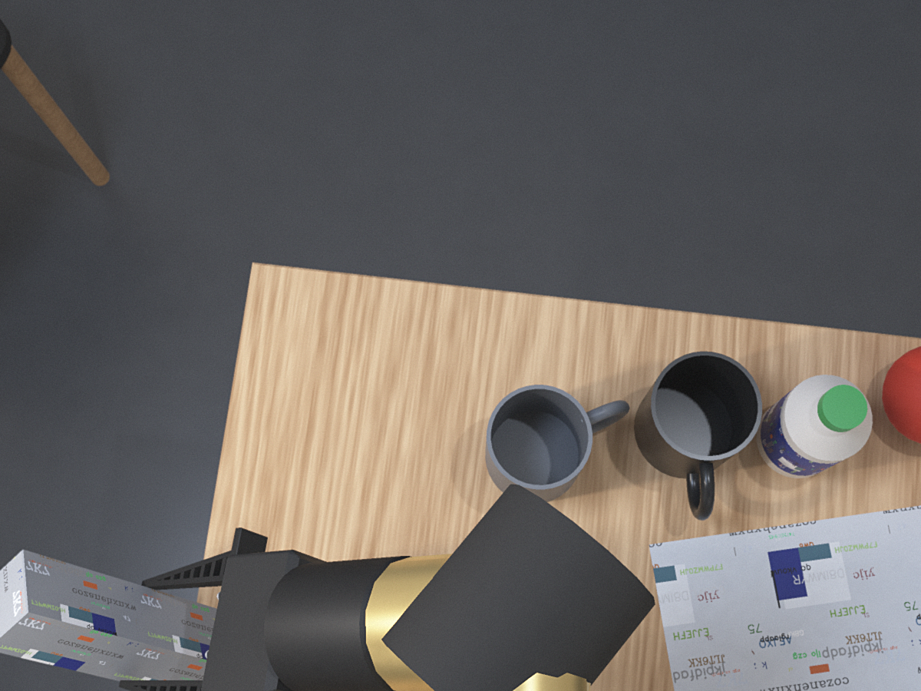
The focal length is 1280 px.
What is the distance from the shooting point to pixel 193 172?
1956mm

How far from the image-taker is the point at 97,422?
73.51 inches

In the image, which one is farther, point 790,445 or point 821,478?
point 821,478

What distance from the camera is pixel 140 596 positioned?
31.92 inches

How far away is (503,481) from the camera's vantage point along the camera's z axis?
0.917 meters

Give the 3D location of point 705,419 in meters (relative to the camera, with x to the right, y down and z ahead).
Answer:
(0.188, 0.057, 0.981)

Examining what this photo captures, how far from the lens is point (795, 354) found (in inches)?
39.24

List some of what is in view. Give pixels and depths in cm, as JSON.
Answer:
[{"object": "mug", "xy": [698, 421], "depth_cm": 98.1}]

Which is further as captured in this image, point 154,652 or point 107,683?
point 107,683

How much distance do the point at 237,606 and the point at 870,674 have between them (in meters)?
0.486

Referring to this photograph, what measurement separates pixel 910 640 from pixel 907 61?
50.62 inches

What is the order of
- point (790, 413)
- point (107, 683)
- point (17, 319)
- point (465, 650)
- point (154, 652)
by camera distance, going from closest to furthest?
point (465, 650) → point (154, 652) → point (790, 413) → point (107, 683) → point (17, 319)

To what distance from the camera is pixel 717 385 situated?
3.166ft

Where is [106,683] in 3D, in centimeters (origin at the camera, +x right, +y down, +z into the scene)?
(-49.2, 47.0, 178.1)

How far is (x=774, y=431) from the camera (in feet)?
3.036

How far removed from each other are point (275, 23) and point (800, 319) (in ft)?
3.040

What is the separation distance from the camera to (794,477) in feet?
3.193

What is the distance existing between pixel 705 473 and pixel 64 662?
1.438 ft
